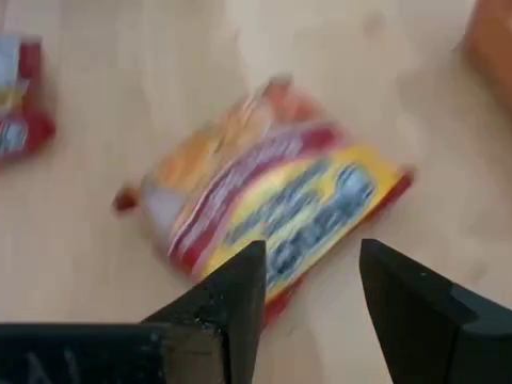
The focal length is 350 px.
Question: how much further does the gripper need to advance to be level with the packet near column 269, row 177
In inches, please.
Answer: 3.1 inches

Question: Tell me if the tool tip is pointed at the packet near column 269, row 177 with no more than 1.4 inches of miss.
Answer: Yep

